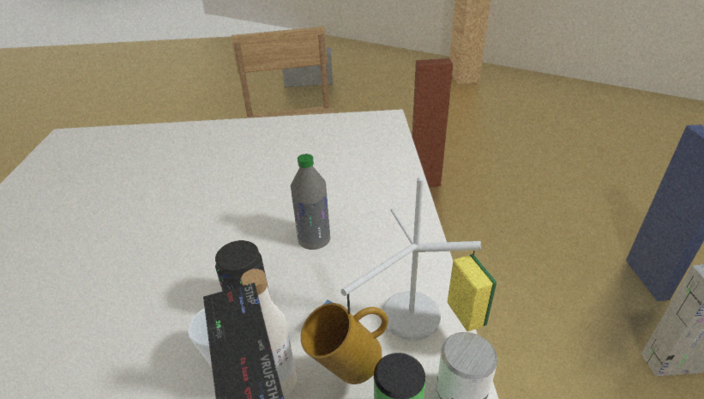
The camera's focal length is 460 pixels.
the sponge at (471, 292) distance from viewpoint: 64.9 cm
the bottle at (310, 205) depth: 88.0 cm
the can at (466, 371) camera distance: 59.3 cm
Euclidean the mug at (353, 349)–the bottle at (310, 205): 34.2 cm
